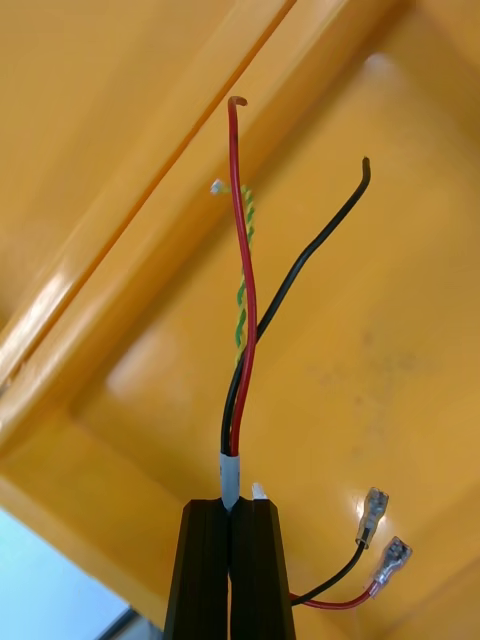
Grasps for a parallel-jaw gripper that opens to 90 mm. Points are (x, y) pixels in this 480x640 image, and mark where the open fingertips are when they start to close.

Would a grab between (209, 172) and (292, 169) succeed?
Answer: No

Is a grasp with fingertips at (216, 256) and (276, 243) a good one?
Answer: Yes

